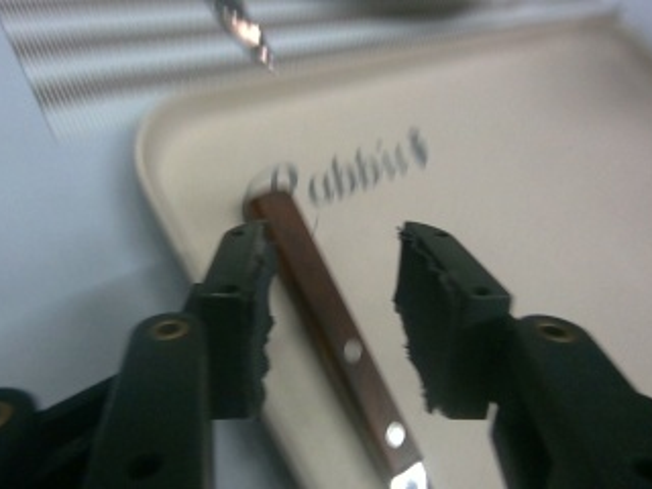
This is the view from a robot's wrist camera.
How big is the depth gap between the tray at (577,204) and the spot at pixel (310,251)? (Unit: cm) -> 9.4cm
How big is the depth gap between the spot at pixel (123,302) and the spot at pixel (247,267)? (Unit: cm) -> 4.4cm
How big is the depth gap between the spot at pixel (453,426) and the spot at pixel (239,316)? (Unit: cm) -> 7.4cm
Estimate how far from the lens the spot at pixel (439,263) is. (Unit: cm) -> 8.8cm
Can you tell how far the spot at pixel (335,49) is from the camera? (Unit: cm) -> 22.1cm
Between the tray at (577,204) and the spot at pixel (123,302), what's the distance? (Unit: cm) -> 22.3cm
